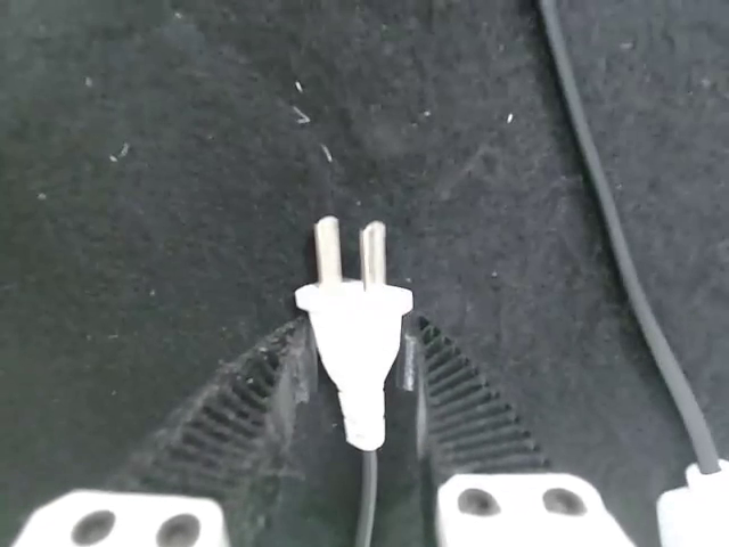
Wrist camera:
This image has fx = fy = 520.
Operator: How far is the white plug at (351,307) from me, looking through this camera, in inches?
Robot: 4.3 inches
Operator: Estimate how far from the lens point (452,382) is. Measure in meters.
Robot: 0.101 meters
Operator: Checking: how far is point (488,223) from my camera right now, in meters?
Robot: 0.117 meters
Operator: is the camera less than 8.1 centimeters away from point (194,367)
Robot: No
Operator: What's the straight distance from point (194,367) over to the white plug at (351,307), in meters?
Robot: 0.041 meters
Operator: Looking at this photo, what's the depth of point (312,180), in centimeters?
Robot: 11.2 centimeters
